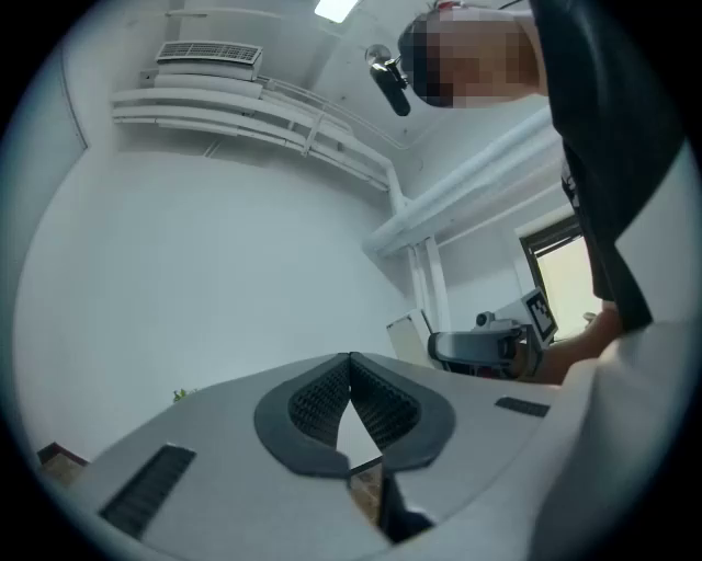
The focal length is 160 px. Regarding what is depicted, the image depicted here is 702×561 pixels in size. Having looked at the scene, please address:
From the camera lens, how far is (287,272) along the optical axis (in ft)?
3.72

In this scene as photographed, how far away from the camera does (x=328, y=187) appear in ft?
5.27

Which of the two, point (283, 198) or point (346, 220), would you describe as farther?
point (346, 220)

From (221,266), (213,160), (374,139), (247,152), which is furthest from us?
(374,139)

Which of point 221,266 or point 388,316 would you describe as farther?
point 388,316

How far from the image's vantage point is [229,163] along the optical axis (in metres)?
1.09

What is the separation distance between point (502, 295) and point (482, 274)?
216 millimetres

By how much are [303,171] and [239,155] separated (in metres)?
0.65

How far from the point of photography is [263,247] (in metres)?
1.08

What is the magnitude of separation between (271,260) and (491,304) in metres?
1.59

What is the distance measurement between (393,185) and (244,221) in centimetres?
124.7

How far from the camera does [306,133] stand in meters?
1.18

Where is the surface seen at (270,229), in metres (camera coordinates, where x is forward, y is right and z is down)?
(1.145, -0.600, -0.373)

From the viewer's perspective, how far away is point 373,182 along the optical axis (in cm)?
161.0

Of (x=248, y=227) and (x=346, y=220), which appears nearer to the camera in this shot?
(x=248, y=227)

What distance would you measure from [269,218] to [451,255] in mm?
1500

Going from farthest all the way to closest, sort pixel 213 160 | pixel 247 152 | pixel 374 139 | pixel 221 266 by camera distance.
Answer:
1. pixel 374 139
2. pixel 247 152
3. pixel 213 160
4. pixel 221 266

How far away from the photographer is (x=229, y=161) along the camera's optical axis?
1.09 m

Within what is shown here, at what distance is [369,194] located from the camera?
1.95m

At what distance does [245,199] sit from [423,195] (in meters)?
1.32

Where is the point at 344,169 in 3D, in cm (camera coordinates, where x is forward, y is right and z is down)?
(144.0, -5.2, -107.3)

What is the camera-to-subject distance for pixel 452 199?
0.89 metres

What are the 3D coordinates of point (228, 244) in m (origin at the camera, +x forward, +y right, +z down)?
(0.953, -0.814, -0.230)
